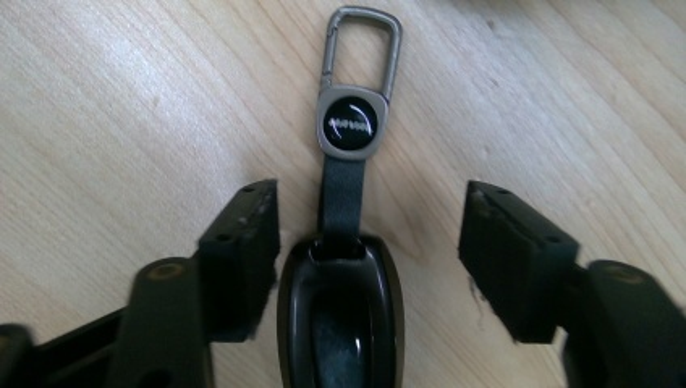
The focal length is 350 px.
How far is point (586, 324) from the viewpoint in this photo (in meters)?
0.060

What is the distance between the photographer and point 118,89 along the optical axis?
0.104 m

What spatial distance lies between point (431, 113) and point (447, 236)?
42 millimetres

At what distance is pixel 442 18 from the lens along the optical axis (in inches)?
4.08

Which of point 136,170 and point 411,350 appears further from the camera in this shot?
point 411,350

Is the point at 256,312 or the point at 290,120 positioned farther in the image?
the point at 290,120

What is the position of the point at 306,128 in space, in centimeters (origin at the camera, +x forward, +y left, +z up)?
(11.0, 1.1, 2.0)

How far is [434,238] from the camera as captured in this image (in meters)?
0.121

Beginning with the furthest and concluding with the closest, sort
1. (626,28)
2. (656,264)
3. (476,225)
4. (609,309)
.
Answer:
1. (656,264)
2. (626,28)
3. (476,225)
4. (609,309)

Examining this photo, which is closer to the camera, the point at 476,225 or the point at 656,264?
the point at 476,225

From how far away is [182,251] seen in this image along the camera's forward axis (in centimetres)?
11.7

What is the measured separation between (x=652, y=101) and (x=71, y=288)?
20.2 cm

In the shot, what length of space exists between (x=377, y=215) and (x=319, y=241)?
0.032 m

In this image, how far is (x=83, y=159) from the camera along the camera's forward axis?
0.109m

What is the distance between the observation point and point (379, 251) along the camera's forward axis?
3.61 inches

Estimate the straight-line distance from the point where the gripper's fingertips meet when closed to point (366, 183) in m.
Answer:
0.010

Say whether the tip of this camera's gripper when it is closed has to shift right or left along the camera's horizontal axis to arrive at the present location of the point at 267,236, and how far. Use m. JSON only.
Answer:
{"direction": "left", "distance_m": 0.027}

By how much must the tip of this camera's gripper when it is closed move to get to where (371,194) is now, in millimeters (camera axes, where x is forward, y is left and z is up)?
(4, -1, 6)

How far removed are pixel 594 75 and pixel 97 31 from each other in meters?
0.150

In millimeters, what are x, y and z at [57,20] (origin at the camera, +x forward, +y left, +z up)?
(99, 81, 49)

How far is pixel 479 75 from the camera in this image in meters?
0.108

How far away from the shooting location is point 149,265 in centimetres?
6.7

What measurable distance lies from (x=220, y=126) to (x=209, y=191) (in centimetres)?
2.1

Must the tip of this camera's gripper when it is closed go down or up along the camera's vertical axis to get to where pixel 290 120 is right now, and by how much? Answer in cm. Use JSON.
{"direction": "up", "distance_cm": 2.9}

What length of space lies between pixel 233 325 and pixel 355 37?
8.4cm

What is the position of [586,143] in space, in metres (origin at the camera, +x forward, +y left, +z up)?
(0.115, -0.080, 0.017)

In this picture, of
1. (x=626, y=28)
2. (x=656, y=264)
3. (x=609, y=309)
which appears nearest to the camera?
(x=609, y=309)
